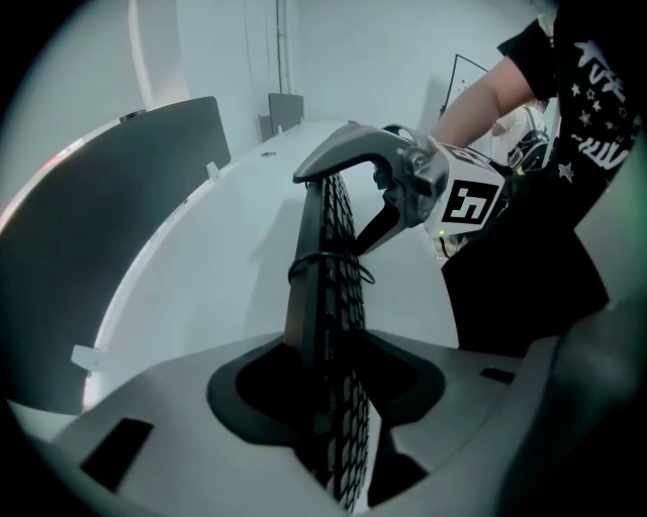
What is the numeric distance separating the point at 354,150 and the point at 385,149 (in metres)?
0.029

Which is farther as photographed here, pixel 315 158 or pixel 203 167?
pixel 203 167

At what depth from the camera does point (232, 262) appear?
21.5cm

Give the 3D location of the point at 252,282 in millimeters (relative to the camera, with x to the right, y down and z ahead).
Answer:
(-98, 31, 197)

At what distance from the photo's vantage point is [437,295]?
0.636ft

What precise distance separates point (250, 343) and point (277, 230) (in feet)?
0.592

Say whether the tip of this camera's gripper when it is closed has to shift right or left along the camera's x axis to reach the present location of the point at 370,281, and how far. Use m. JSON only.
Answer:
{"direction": "right", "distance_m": 0.057}

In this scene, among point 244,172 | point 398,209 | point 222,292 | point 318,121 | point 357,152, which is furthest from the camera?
point 318,121

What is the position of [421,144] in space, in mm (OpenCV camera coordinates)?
(94, -111, 112)

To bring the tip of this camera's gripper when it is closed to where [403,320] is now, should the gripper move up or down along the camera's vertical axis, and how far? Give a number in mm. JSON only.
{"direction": "down", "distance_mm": 25}

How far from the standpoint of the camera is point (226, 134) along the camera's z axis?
1.505 ft

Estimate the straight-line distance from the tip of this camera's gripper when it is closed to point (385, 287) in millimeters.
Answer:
121

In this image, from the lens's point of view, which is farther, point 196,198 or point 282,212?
point 196,198

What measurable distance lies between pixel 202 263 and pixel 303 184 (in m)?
0.286

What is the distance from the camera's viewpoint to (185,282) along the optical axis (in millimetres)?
189

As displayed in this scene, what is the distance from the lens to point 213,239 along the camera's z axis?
0.241 m

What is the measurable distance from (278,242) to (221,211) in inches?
6.99

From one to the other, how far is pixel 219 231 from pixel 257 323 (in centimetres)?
19.5

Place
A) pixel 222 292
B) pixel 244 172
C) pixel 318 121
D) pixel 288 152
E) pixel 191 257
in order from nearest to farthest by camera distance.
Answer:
pixel 222 292 < pixel 191 257 < pixel 244 172 < pixel 288 152 < pixel 318 121

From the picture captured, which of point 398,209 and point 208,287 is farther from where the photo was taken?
point 208,287

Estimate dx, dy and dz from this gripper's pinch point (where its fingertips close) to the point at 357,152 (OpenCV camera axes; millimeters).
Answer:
(22, -146, 6)

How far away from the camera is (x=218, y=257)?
8.60 inches

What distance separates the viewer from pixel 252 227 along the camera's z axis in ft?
0.855

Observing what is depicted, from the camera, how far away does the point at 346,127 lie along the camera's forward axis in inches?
4.50

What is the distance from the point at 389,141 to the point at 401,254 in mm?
176

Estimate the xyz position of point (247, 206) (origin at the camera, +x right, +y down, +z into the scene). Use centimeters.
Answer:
(-16.4, -11.5, 30.0)

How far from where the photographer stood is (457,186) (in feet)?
0.341
